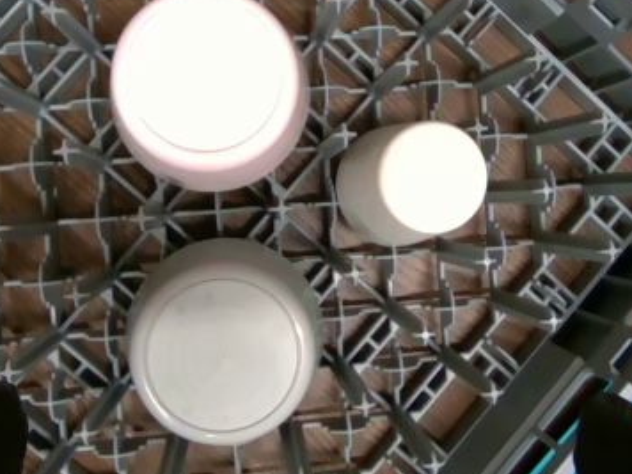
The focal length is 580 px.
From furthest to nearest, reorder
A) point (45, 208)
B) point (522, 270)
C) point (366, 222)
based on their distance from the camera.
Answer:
point (522, 270), point (45, 208), point (366, 222)

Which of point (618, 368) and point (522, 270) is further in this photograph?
point (522, 270)

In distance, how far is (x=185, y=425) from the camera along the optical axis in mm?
307

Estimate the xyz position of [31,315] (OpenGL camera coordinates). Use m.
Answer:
(-0.187, -0.051, -0.375)

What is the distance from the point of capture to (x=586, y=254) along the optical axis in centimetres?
38.1

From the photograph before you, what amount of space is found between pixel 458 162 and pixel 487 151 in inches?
4.81

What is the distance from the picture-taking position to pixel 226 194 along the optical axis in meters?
0.380

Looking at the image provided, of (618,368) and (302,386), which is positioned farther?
(618,368)

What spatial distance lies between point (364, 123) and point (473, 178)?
118 millimetres

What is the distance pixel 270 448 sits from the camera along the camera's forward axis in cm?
39.9

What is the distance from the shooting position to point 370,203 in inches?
12.22

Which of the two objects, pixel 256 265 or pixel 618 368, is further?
pixel 618 368

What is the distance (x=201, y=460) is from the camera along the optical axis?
396 millimetres

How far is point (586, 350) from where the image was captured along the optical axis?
37.6 centimetres

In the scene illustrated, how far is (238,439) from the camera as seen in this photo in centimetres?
31.0

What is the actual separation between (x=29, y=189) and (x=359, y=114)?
22.2 centimetres

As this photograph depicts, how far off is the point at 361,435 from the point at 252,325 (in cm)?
14.7

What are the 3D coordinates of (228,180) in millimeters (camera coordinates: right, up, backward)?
(-48, 31, -315)

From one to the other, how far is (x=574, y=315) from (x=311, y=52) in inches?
10.19

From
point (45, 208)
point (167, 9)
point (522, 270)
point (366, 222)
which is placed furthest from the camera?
point (522, 270)

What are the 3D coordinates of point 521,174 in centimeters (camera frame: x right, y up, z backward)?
(14.6, 4.5, -41.3)

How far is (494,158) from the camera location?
0.405m

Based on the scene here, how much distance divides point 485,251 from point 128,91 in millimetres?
243
